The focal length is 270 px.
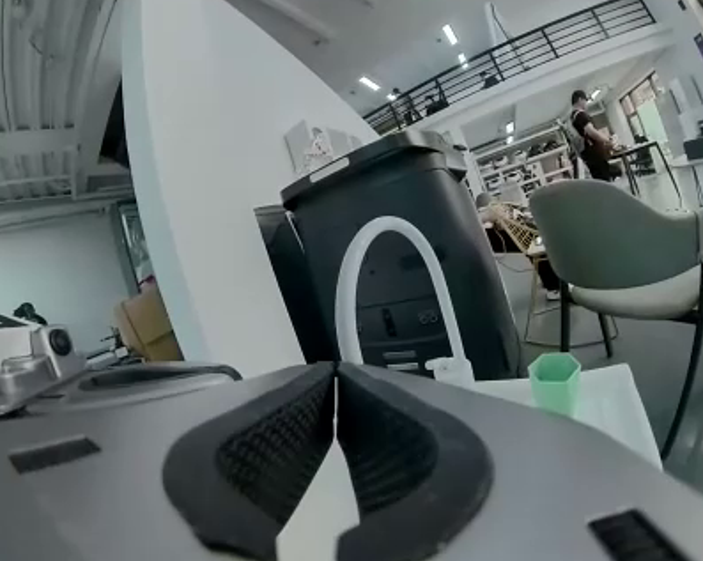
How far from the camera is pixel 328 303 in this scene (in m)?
0.859

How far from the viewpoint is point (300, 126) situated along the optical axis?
1.936m

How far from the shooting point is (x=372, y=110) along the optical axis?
542.0cm

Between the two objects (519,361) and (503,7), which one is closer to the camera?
(519,361)

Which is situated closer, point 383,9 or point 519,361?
point 519,361

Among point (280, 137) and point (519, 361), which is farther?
point (280, 137)

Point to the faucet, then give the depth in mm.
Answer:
(399, 227), 274 mm

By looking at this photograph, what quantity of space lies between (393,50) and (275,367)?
6382 mm

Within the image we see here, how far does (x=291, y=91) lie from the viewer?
2.196 meters

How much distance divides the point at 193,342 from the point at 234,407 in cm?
61.3

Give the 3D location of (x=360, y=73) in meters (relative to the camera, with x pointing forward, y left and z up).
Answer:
(4.937, -0.257, 4.662)

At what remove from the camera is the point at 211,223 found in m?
0.563

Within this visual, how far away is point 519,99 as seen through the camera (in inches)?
146.78

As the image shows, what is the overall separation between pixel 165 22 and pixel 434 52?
6.046 m

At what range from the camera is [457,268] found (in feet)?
2.152

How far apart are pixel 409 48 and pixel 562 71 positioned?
121.53 inches

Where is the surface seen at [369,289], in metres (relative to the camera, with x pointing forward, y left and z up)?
(0.761, -0.050, -0.026)

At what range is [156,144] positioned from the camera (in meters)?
0.458
